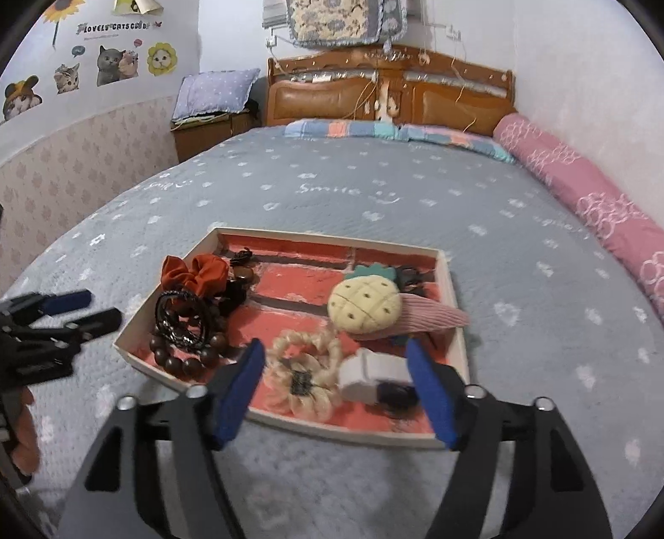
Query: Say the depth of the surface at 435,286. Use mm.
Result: 311 millimetres.
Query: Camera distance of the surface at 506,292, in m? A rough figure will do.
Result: 0.30 metres.
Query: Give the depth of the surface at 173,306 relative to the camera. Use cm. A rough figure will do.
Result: 24 centimetres.
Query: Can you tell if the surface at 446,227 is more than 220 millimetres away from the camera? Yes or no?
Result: Yes.
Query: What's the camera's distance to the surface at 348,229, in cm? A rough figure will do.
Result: 43 centimetres.
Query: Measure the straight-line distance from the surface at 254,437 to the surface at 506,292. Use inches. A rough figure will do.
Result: 13 inches.
